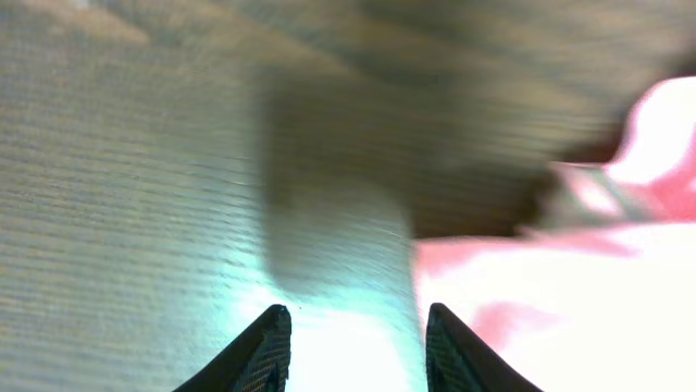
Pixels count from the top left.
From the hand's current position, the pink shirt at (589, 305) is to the right.
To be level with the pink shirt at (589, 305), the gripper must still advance 37 millimeters.
